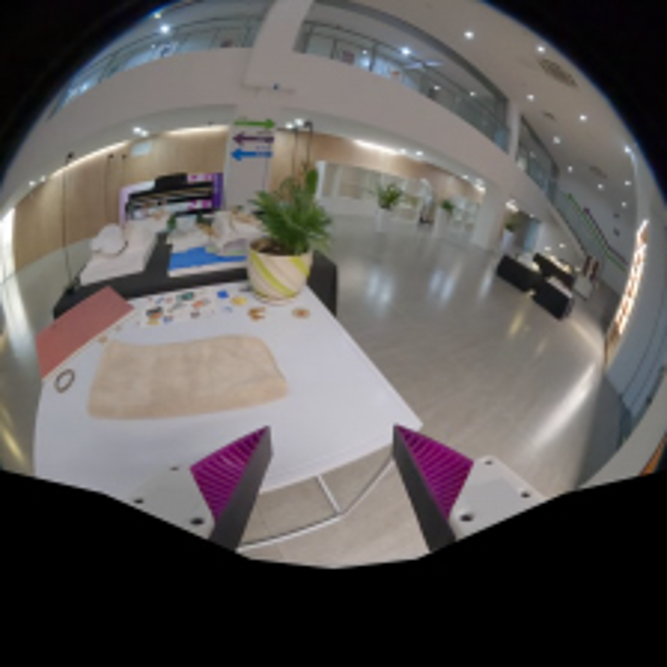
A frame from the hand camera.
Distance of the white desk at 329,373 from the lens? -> 0.517 metres
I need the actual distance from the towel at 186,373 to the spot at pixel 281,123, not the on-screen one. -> 4.973 metres
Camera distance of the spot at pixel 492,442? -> 1.345 metres
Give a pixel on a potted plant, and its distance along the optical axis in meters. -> 287,233, 0.583 metres
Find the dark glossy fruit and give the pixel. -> There isn't a dark glossy fruit in this view.
